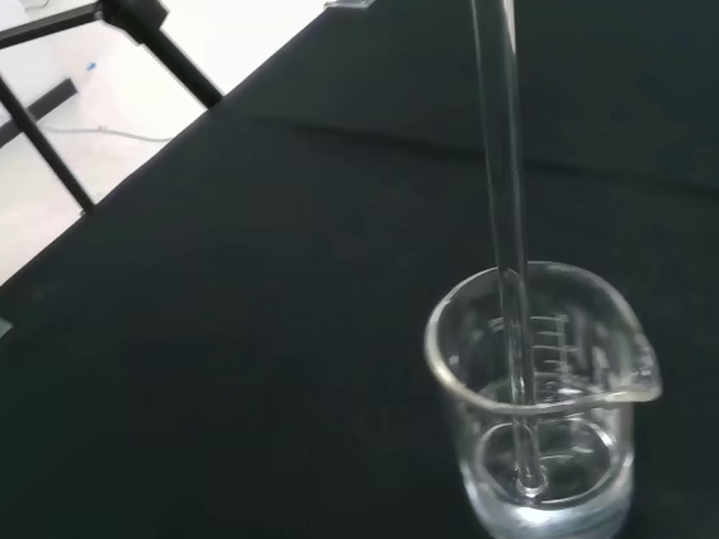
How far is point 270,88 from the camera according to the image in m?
0.62

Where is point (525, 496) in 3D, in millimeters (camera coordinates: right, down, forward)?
(60, 83, 283)

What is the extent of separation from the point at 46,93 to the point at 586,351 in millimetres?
2282

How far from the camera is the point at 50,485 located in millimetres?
382

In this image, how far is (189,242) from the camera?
49.7 centimetres

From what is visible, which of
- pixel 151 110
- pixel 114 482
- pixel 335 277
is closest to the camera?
pixel 114 482

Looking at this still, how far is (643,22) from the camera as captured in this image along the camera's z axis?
1.865 feet

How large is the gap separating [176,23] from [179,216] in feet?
7.49

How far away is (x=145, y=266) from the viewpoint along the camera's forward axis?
48.9 cm

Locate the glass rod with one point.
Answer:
(510, 213)

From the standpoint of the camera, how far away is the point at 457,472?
1.102 feet

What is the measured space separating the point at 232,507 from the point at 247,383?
2.74 inches

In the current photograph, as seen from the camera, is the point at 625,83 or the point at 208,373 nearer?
the point at 208,373

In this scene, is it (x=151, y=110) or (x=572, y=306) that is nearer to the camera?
(x=572, y=306)

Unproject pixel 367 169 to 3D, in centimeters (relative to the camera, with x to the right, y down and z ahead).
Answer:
(0.5, -6.7, 51.3)

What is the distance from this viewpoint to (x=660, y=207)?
42.5 cm

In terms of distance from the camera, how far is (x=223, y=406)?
393 millimetres

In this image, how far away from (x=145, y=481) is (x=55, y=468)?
2.06 inches
